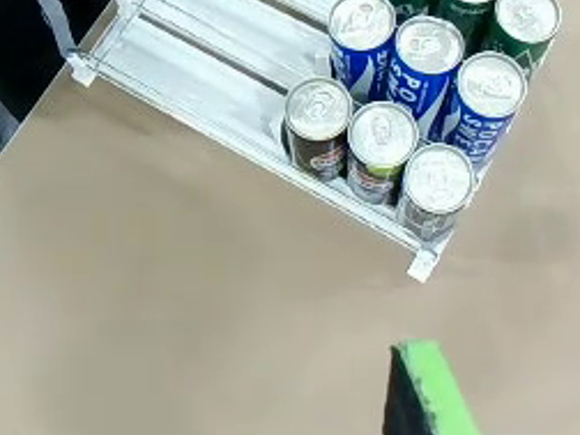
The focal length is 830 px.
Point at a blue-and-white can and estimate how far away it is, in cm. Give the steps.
Pixel: (491, 86)
Endpoints: (453, 87), (509, 121)
Size in pixels = sqrt((509 - 453)^2 + (121 - 87)^2) = 66 px
Physical size: about 4.7 cm
Distance from the camera = focal length * physical size / size in pixels = 830 * 4.7 / 66 = 59.1 cm
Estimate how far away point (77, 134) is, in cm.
77.4
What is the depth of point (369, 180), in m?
0.620
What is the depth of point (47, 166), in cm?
76.9
